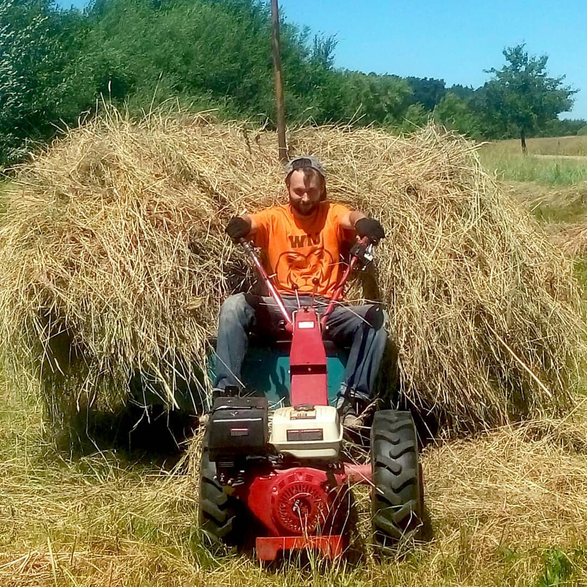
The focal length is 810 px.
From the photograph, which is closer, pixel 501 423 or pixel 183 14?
pixel 501 423

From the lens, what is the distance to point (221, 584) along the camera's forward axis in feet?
11.2

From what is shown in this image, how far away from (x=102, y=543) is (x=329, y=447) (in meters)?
1.26

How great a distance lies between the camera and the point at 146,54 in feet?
49.7

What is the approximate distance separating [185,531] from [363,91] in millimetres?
14400

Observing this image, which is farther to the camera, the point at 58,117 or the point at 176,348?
the point at 58,117

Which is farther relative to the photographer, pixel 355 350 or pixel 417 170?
pixel 417 170

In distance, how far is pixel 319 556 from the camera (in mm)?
3373

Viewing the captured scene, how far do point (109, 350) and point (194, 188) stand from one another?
1.08 m

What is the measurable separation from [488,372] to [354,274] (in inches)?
37.7

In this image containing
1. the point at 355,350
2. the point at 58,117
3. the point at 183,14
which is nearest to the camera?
the point at 355,350

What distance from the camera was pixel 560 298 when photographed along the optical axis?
5.02 m

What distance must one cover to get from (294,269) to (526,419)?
170cm

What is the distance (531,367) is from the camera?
4797 millimetres

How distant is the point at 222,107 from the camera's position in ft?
30.4

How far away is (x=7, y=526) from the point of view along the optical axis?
13.2ft

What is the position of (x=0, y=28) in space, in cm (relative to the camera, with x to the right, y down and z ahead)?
(-367, -331, 1012)

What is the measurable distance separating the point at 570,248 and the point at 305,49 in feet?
26.1

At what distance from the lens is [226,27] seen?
16188 mm

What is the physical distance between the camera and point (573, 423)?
4891 millimetres

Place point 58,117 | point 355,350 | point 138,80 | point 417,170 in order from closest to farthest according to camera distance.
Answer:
1. point 355,350
2. point 417,170
3. point 58,117
4. point 138,80

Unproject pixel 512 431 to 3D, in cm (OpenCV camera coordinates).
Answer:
(129, 82, 477)

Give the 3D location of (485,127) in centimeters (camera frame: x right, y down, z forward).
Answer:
(575, -497, 2423)
